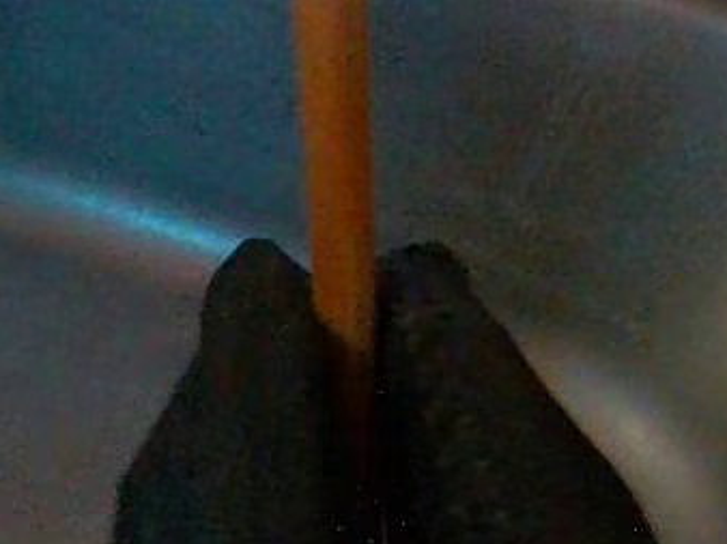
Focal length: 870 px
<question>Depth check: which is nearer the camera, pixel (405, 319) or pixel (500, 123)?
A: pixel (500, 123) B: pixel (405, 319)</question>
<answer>B: pixel (405, 319)</answer>
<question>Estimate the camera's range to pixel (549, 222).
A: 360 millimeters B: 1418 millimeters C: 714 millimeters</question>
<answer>A: 360 millimeters</answer>
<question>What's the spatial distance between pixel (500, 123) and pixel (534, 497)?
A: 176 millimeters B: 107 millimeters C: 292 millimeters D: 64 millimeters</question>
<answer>C: 292 millimeters</answer>
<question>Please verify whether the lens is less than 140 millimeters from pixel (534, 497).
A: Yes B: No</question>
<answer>A: Yes</answer>
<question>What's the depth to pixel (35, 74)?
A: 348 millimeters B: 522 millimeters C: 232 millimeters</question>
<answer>A: 348 millimeters</answer>
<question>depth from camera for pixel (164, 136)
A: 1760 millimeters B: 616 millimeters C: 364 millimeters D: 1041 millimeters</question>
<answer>C: 364 millimeters</answer>
